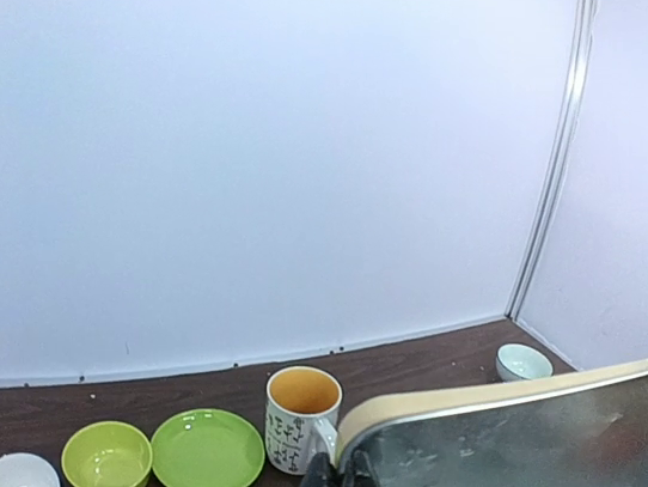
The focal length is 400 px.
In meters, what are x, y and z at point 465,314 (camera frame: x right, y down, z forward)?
(0.330, 0.163, 0.888)

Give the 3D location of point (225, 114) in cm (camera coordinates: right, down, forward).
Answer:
(-13.7, -18.0, 53.2)

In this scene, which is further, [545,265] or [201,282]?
[545,265]

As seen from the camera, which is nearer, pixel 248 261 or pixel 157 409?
pixel 157 409

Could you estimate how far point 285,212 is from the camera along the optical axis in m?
0.622

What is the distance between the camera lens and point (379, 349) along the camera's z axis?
0.746 metres

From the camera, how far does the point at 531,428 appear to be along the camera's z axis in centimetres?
10.4

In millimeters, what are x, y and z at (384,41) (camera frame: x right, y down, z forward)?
(93, -320, 579)

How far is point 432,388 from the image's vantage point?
653mm

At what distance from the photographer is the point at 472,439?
10.2 centimetres

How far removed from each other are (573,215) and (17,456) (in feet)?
3.549

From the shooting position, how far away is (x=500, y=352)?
2.201 ft

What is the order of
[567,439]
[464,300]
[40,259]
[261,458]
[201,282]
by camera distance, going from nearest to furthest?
[567,439]
[261,458]
[40,259]
[201,282]
[464,300]

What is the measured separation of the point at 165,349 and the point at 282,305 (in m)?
0.214

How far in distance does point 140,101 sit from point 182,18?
12.3 cm

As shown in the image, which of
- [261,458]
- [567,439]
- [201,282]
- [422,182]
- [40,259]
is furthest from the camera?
[422,182]

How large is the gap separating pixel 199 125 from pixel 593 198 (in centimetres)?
79.7

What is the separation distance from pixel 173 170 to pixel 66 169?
0.506 ft

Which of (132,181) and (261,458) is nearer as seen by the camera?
(261,458)

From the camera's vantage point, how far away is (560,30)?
70.8 cm

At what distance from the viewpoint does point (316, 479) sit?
76 mm

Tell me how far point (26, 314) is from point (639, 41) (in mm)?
1239

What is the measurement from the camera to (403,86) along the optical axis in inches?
24.45
